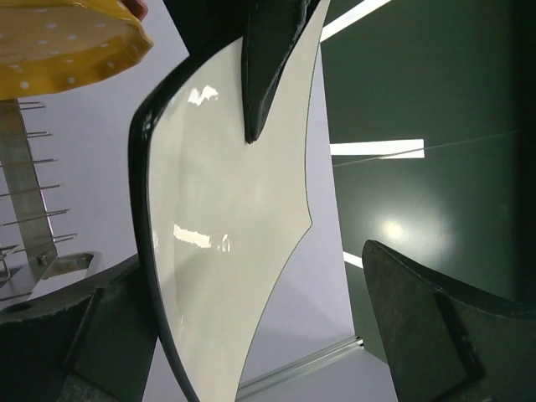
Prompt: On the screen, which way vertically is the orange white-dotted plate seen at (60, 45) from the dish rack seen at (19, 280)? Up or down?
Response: Up

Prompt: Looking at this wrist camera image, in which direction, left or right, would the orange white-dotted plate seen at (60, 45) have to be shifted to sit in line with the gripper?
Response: Right

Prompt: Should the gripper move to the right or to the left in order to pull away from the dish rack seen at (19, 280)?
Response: Right

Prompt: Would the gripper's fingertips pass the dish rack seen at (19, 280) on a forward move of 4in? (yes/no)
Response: Yes

